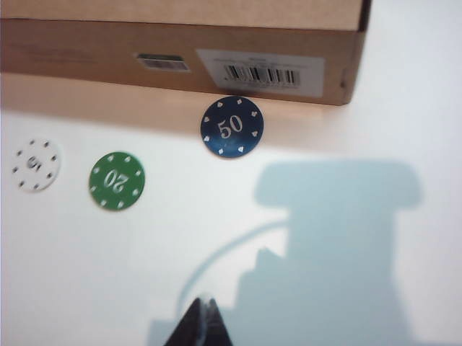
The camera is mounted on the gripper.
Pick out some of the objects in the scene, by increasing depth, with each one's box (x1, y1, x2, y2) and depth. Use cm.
brown cardboard box: [1, 0, 370, 105]; 13.8 cm
blue poker chip: [201, 96, 263, 158]; 19.6 cm
green poker chip: [89, 152, 145, 210]; 20.8 cm
white poker chip: [12, 138, 61, 192]; 22.5 cm

